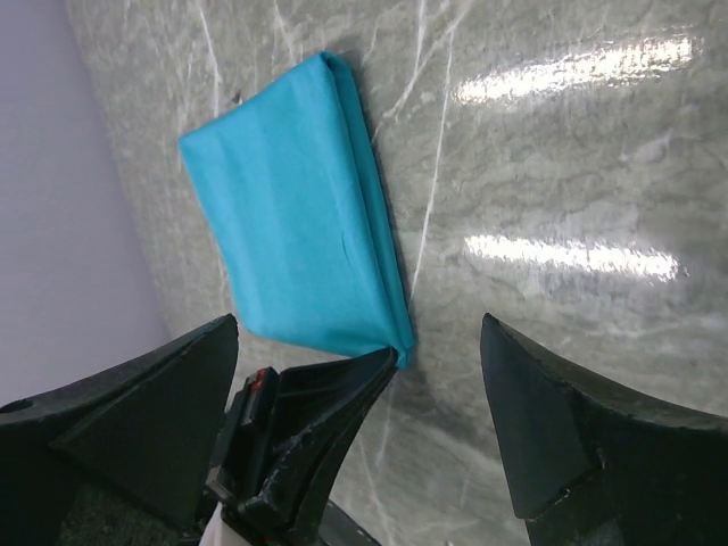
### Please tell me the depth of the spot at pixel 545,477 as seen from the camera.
Around 0.093 m

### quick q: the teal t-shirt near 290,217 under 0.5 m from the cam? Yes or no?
Yes

